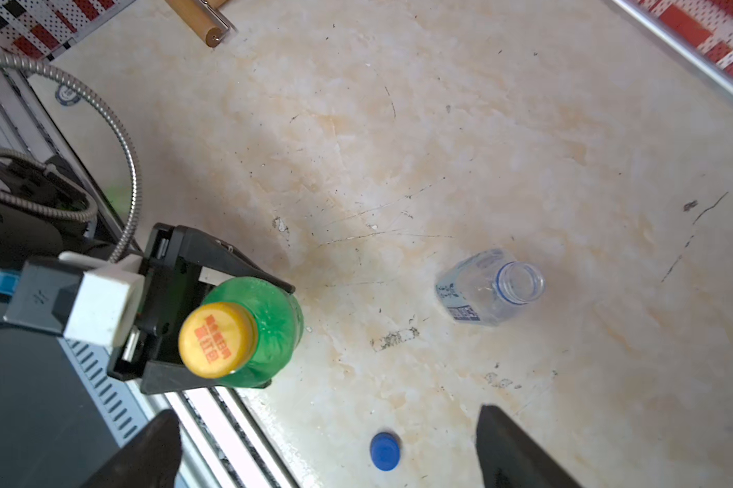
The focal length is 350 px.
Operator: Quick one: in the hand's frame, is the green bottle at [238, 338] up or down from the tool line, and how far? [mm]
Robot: Move the gripper 28 mm down.
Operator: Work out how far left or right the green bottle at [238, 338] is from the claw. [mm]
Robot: My estimate is 45 mm to the left.
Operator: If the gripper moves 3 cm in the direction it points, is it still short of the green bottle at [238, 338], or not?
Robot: Yes
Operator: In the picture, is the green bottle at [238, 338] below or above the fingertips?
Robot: The green bottle at [238, 338] appears above the fingertips in the picture.
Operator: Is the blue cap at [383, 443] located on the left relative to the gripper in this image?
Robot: No
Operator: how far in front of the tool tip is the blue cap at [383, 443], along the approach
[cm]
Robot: The blue cap at [383, 443]: 18.0 cm.
